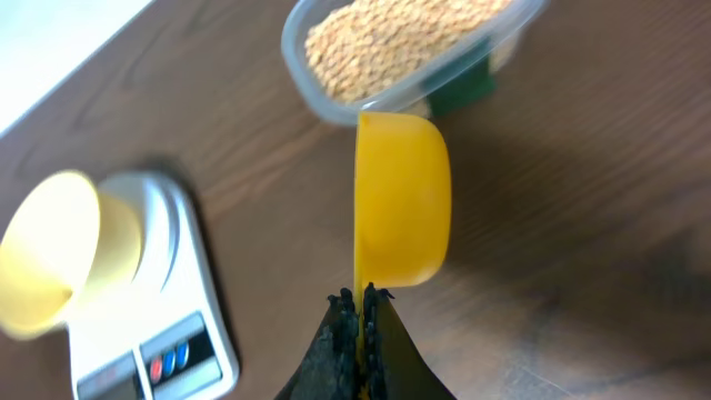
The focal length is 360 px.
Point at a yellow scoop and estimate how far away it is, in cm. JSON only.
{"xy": [403, 181], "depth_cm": 10.5}
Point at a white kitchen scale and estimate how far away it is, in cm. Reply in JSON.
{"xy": [151, 350], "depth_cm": 28.3}
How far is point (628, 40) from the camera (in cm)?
23.0
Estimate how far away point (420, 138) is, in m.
0.114
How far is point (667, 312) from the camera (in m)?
0.185
